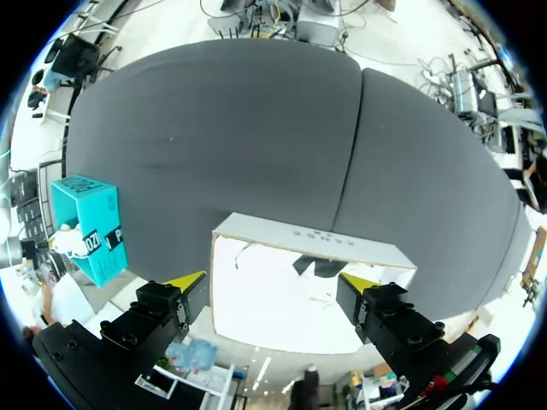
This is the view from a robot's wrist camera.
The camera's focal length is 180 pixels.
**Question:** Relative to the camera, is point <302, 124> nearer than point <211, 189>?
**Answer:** Yes.

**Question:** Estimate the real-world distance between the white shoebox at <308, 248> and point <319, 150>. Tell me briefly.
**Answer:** Close to 177 millimetres.

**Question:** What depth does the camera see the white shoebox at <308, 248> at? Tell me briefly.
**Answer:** 273 millimetres from the camera.

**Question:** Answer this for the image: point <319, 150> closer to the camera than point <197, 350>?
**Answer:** Yes.

